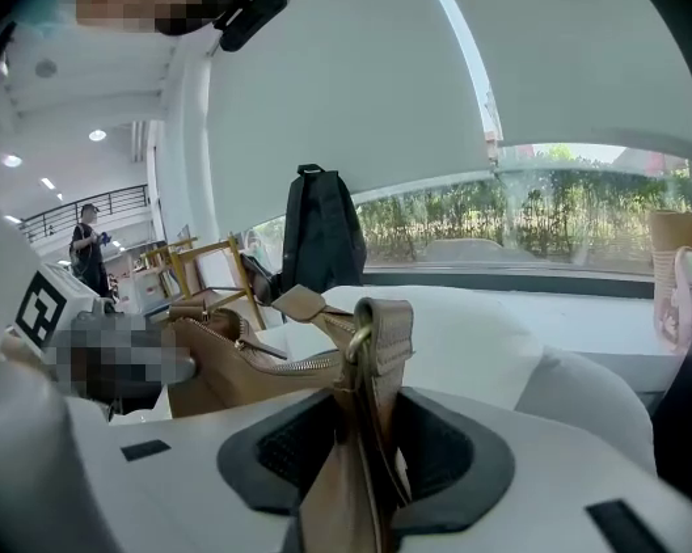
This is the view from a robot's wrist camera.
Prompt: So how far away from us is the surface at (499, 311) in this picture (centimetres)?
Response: 22.8 centimetres

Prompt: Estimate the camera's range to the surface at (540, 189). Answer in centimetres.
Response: 43.5 centimetres

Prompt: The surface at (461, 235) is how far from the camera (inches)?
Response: 26.3 inches

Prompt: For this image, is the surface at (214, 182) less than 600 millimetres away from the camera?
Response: no

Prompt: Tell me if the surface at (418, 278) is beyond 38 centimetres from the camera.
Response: yes

